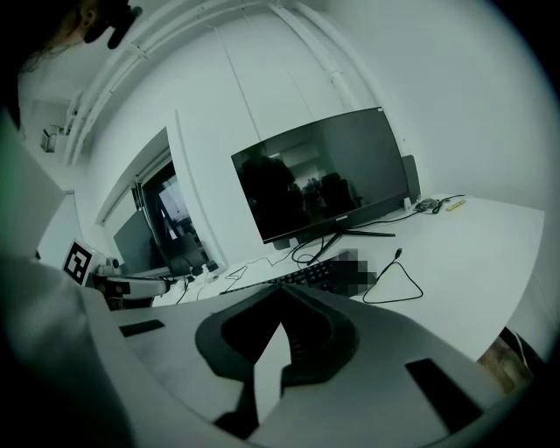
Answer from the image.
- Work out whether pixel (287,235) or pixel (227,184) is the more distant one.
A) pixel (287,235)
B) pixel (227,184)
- B)
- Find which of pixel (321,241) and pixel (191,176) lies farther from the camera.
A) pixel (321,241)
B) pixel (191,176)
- B)
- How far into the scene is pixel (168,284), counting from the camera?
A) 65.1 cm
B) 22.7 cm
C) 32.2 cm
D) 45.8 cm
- A)
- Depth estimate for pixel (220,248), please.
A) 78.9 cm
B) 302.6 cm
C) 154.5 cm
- A)
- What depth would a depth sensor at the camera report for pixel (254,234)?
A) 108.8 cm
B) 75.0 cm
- B)
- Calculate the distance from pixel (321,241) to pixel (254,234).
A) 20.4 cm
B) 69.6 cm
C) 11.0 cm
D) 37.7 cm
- D)
